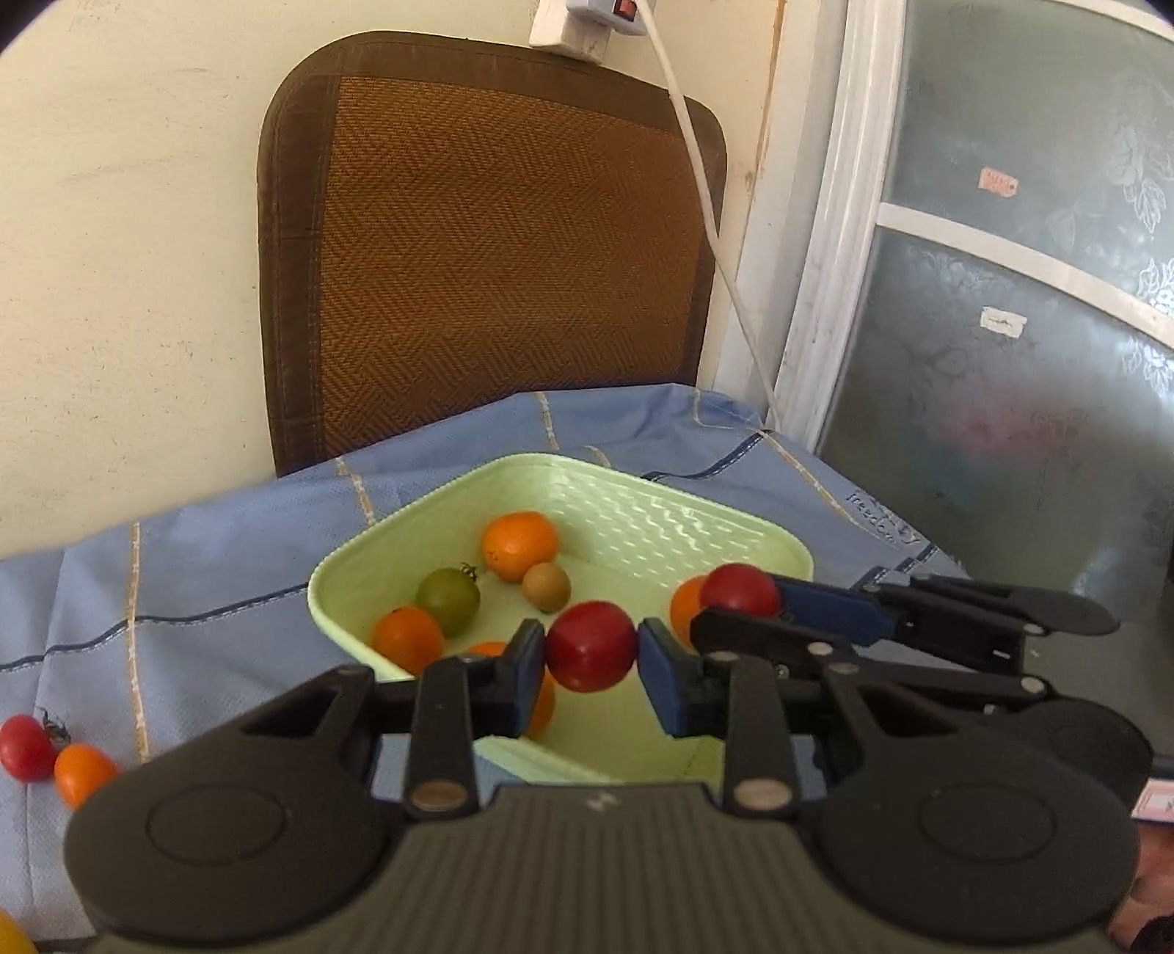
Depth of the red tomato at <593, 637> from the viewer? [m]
0.141 m
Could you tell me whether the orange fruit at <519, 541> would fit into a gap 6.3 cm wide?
yes
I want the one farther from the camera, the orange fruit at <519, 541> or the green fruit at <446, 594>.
the orange fruit
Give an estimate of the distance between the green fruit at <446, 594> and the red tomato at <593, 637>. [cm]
11.2 cm
